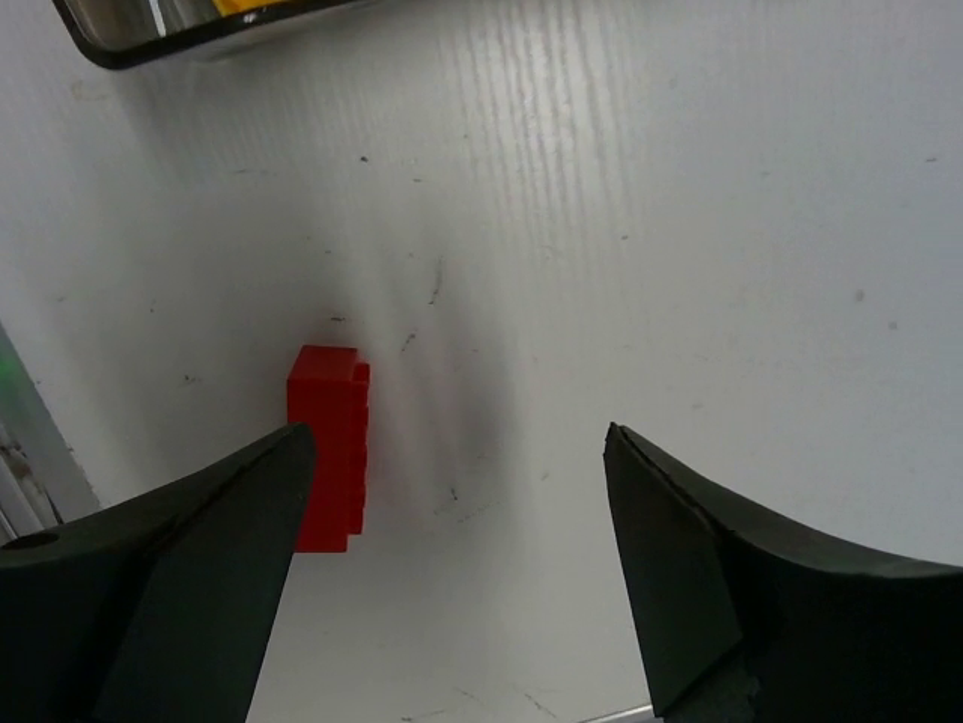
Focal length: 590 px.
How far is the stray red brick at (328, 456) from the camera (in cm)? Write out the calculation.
True size ≈ 6.9 cm
Opposite edges: (328, 347), (328, 552)
Size in pixels = 552 - 347 = 205 px
Distance from the camera = focal length × true size / size in pixels = 590 × 6.9 / 205 = 19.9 cm
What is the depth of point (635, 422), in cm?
23.3
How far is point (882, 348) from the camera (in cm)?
23.5
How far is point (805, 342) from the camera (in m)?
0.229
